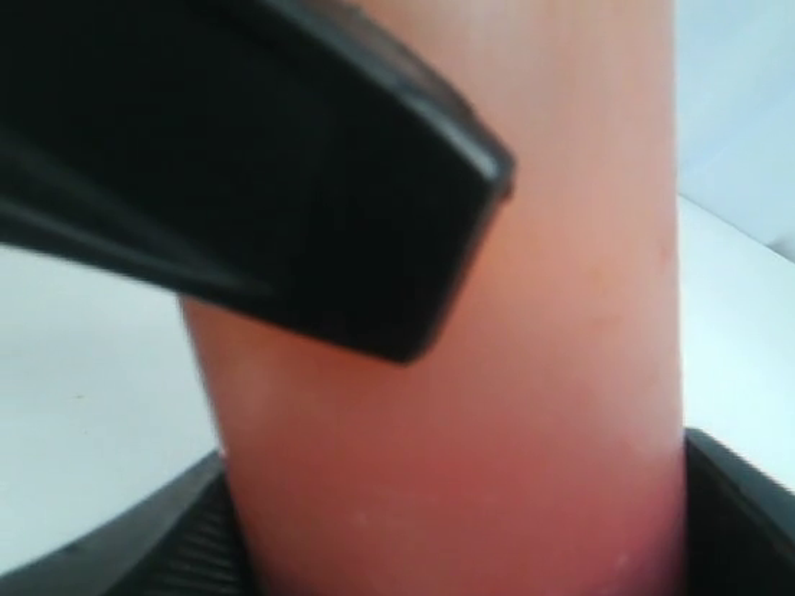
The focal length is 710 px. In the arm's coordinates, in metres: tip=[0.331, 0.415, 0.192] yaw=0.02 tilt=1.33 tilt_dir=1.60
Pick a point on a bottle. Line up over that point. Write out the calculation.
Bottle: pixel (461, 434)
Where the gripper would land: below the image
Offset right in the image ≈ -0.001 m
Offset up in the image ≈ -0.024 m (as if seen from straight overhead; perspective puts the point's pixel above the landing spot)
Image right, in the arm's axes = (cos(yaw), sin(yaw)) = (cos(0.02), sin(0.02)) = (1.000, 0.020)
Image up, in the arm's axes = (-sin(yaw), cos(yaw)) = (-0.020, 1.000)
Move = offset right × image right + offset up × image up = -0.001 × (1.000, 0.020) + (-0.024) × (-0.020, 1.000) = (-0.001, -0.024) m
Target = tip + move = (0.331, 0.415) + (-0.001, -0.024) = (0.330, 0.391) m
Distance to move = √((-0.001)² + (-0.024)²) = 0.024 m
Already lined up (within 0.02 m)? 0.024 ≥ 0.02, so no
